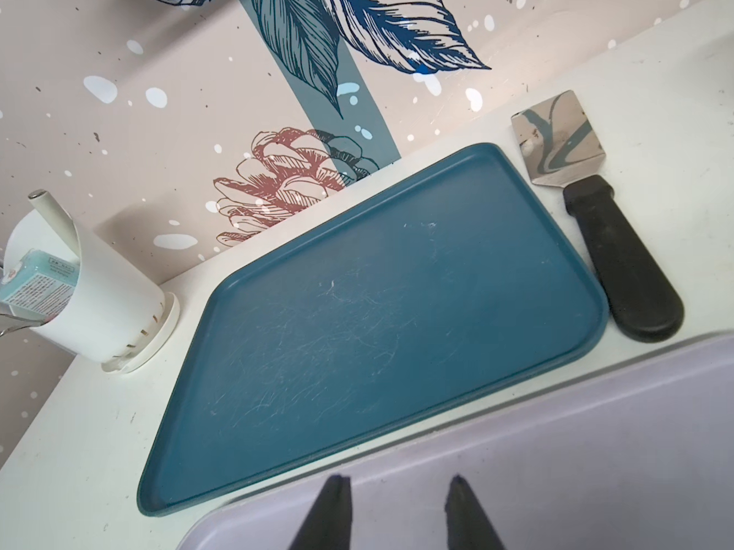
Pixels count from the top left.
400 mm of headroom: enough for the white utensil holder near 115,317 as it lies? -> yes
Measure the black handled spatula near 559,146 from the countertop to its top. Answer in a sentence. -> As it sits, the black handled spatula near 559,146 is 21 mm tall.
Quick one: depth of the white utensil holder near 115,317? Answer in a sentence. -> The depth of the white utensil holder near 115,317 is 428 mm.
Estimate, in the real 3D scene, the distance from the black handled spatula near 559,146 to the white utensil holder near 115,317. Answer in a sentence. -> A straight line from the black handled spatula near 559,146 to the white utensil holder near 115,317 would be 509 mm long.
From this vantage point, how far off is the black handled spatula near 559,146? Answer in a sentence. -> Relative to the camera, the black handled spatula near 559,146 sits at a depth of 348 mm.
